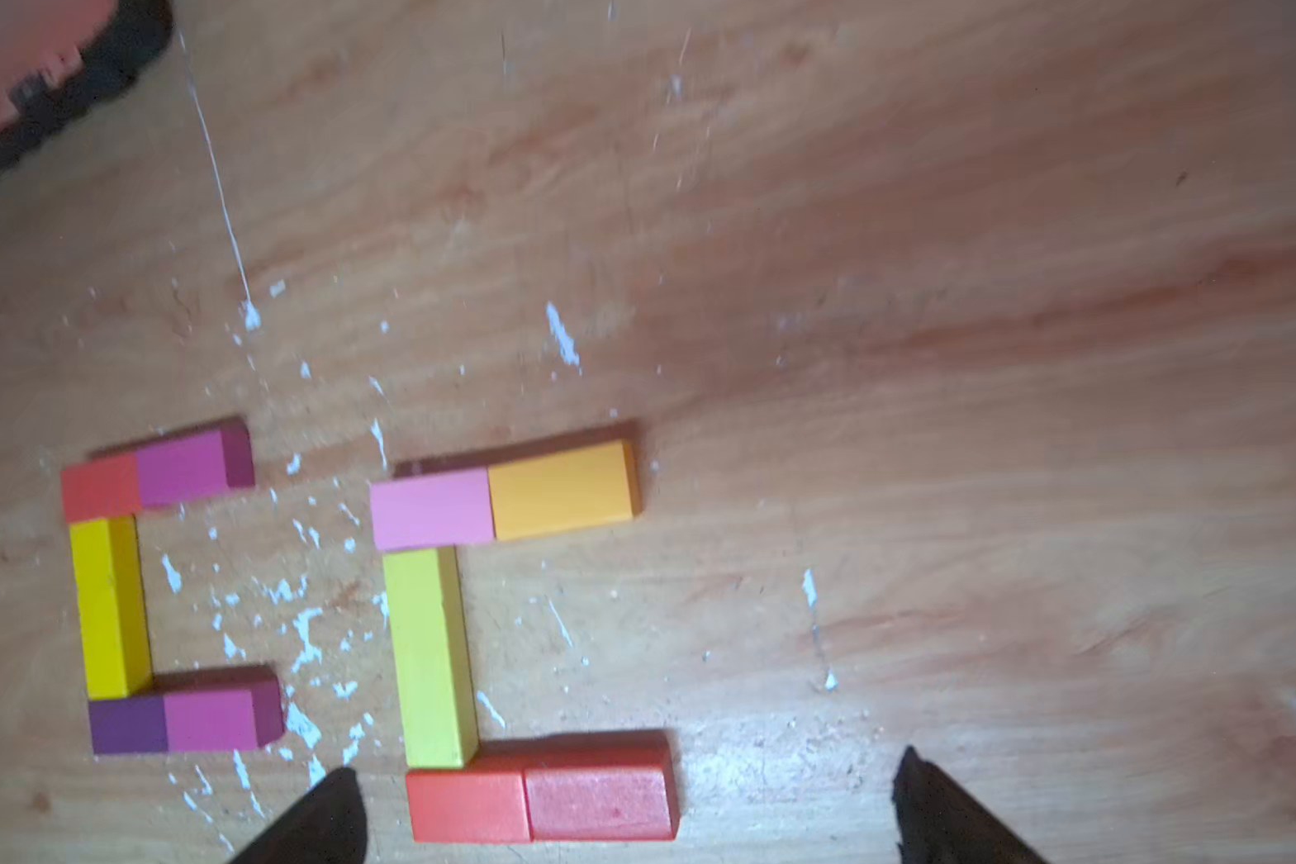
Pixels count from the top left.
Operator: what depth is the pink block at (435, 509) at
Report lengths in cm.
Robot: 24.3
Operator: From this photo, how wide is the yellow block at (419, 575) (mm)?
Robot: 33
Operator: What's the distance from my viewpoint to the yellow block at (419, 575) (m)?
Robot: 0.249
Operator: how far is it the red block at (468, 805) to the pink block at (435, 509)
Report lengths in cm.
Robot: 12.0
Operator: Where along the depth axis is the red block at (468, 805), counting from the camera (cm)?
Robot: 24.1
